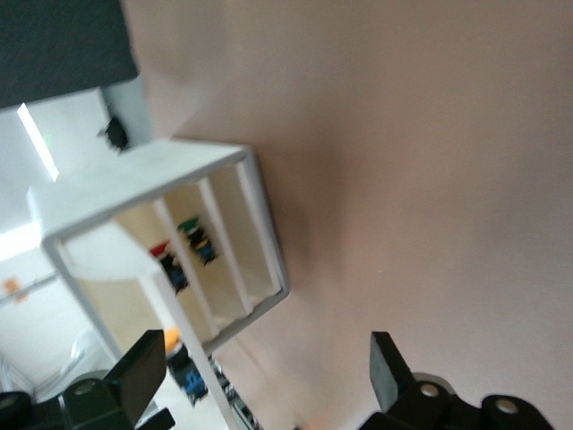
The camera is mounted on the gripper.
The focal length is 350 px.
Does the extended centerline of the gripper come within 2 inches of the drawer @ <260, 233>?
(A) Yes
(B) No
A

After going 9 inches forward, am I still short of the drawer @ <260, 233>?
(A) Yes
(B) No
A

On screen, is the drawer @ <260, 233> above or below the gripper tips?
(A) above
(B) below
A

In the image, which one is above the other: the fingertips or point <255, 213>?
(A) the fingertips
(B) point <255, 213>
B

